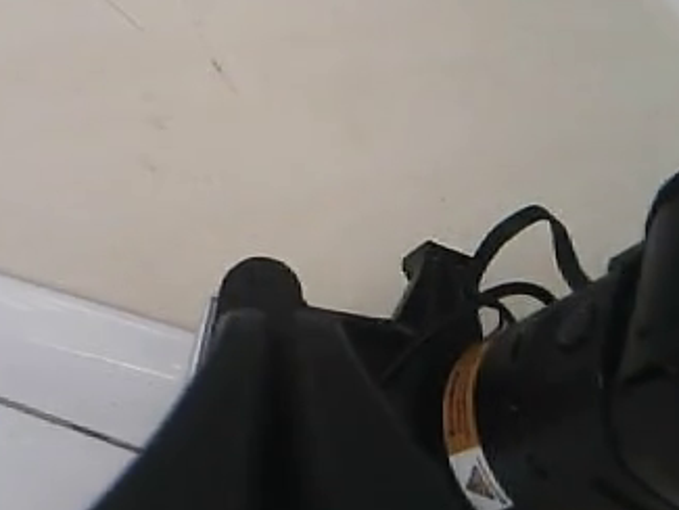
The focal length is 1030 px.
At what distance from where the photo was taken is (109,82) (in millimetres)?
510

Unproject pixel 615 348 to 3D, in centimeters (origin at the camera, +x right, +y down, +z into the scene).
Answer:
(6.8, 2.2, 26.6)

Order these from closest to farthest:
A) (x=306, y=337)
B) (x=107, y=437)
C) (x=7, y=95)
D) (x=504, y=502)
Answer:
(x=306, y=337) → (x=504, y=502) → (x=107, y=437) → (x=7, y=95)

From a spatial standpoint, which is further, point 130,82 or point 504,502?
point 130,82

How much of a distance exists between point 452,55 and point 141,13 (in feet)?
0.725

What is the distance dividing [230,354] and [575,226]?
0.558 metres

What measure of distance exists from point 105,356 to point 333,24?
0.283m

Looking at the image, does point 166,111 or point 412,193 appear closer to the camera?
point 166,111

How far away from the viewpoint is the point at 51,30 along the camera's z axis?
0.508 metres

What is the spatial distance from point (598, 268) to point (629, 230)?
1.98 inches

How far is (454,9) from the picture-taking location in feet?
2.287

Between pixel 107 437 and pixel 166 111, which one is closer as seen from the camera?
pixel 107 437

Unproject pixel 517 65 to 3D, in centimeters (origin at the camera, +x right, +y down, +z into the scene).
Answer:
(12.1, -12.8, 69.8)

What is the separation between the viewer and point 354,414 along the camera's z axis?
94 millimetres

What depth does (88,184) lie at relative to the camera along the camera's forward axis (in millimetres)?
473

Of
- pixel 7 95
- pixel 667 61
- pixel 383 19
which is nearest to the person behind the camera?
pixel 7 95

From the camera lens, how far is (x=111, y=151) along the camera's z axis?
490 millimetres

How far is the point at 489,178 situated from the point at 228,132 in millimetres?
174

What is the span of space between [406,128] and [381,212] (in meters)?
0.072

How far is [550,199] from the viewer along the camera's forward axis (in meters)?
0.642

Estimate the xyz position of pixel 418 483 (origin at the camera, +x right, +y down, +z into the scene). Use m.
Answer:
(0.006, 0.018, 0.085)

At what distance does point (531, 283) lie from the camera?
593 mm

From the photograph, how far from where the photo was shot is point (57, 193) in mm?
462
